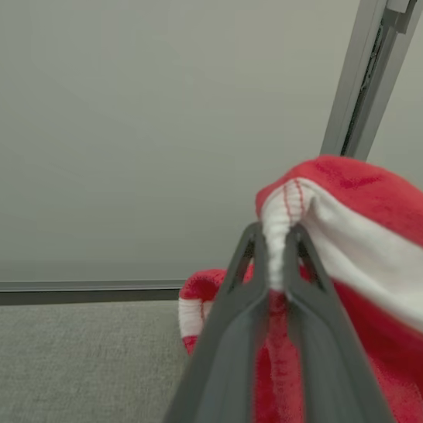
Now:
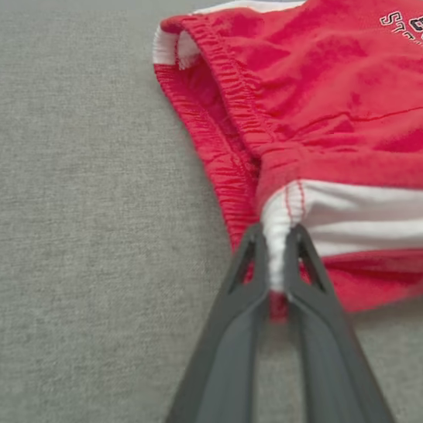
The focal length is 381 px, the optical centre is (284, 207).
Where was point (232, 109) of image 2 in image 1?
out of view
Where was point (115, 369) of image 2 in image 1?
out of view
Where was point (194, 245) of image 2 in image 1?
out of view
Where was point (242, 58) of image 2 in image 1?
out of view
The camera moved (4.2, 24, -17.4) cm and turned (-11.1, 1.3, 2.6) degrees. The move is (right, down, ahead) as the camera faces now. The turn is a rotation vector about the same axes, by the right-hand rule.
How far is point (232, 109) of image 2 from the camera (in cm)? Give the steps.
Match in image 1: out of view, so can't triangulate
Depth by eye ≈ 19.1 cm
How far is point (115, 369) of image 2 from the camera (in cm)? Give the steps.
Match in image 1: out of view, so can't triangulate
Depth by eye ≈ 13.1 cm
